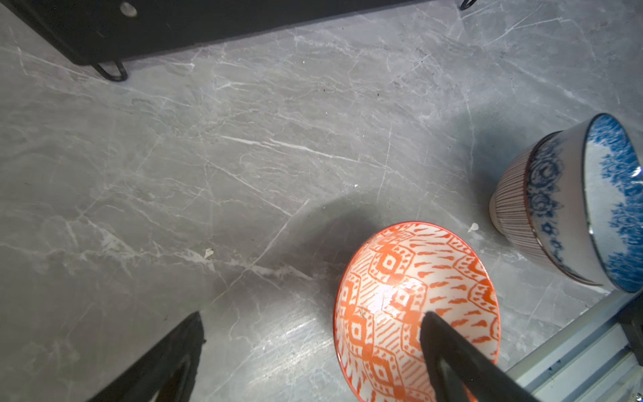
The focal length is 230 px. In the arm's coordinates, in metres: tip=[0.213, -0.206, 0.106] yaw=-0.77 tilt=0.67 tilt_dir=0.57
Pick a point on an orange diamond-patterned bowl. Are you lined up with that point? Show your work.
Orange diamond-patterned bowl: at (416, 271)
Going straight down, the gripper lands at: (290, 284)
Error right in the image: about 0.107 m
Error up in the image: about 0.009 m
Image right, in the arm's axes = (cos(yaw), sin(yaw)) = (cos(-0.77), sin(-0.77)) = (0.718, -0.696)
Image up, in the arm's axes = (-sin(yaw), cos(yaw)) = (0.696, 0.718)
Move = error right * image right + error up * image up = 0.107 * (0.718, -0.696) + 0.009 * (0.696, 0.718) = (0.083, -0.068) m
Target = tip + move = (0.213, -0.206) + (0.083, -0.068) = (0.296, -0.274) m
Length of the move = sqrt(0.083^2 + (-0.068)^2) = 0.107 m
Lined up (within 0.02 m)? 0.107 >= 0.02, so no
